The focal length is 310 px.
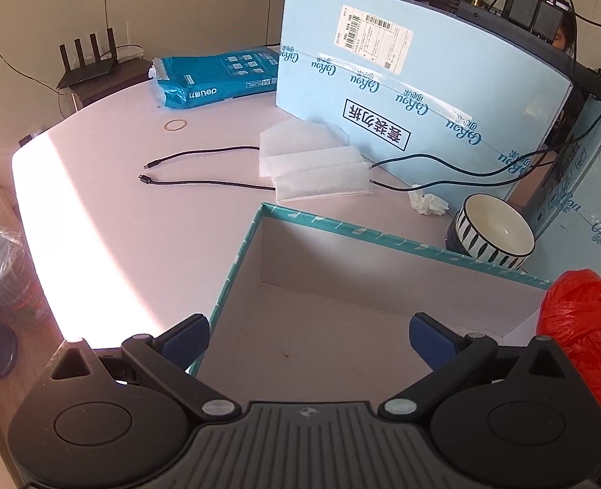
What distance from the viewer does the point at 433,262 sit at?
0.247 meters

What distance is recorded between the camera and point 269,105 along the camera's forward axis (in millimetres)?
602

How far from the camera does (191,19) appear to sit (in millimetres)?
1417

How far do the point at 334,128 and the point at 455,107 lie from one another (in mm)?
224

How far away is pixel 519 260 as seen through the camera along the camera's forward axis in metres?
0.296

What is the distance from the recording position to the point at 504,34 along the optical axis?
301 mm

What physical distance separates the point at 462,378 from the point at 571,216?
38.9 cm

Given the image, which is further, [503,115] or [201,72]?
[201,72]

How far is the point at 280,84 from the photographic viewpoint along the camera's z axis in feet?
1.835

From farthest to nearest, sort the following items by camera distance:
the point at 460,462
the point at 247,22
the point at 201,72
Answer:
the point at 247,22 > the point at 201,72 > the point at 460,462

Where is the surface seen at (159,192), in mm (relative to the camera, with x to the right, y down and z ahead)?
(-204, -74, 411)

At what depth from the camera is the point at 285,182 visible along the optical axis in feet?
1.376

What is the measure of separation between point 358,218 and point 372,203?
4.1 centimetres

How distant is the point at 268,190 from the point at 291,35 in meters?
0.300

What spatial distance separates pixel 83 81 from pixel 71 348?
148.4 cm

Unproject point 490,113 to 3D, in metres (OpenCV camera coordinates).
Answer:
(0.238, -0.167, 0.313)

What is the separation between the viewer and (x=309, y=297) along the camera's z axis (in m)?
0.328

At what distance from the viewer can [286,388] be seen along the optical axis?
10.46 inches

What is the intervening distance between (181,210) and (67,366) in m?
0.344

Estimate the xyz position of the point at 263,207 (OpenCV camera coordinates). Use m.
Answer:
(-0.030, -0.030, 0.248)

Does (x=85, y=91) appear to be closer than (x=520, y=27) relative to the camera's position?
No

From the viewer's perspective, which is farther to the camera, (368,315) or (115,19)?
(115,19)

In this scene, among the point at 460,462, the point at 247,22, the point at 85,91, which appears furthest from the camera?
the point at 247,22
